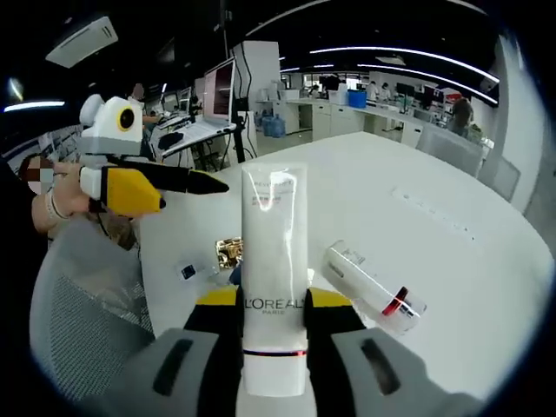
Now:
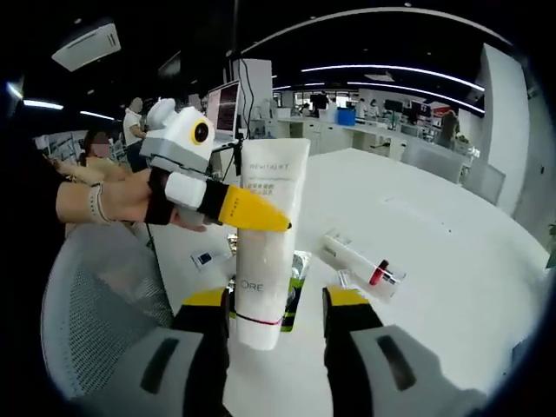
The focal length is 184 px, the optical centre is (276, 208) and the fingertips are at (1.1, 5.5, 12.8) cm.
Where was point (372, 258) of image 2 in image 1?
[386, 284]
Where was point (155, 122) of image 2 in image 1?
[84, 118]
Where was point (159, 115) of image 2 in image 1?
[88, 111]
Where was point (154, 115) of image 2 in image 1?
[83, 111]
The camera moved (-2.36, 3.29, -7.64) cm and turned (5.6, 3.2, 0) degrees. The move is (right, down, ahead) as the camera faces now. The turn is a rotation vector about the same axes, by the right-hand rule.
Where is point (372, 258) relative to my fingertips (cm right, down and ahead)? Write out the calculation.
Same point in image 1: (386, 284)
Lens distortion: too large to triangulate
Depth: about 25.7 cm
Right of the camera: about 15.3 cm
Down from the camera: about 8.0 cm
From the fingertips = (right, down, depth) - fingertips = (15.3, 8.0, 25.7) - (1.1, 5.5, 12.8) = (14.2, 2.5, 12.9) cm
Between the fingers? no
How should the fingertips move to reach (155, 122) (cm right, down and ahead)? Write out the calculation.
Same point in image 1: (84, 118)
Lens distortion: too large to triangulate
Depth: about 14.3 cm
Right of the camera: about -12.5 cm
Down from the camera: about -8.9 cm
From the fingertips = (right, down, depth) - fingertips = (-12.5, -8.9, 14.3) - (1.1, 5.5, 12.8) = (-13.6, -14.4, 1.5) cm
Between the fingers? no
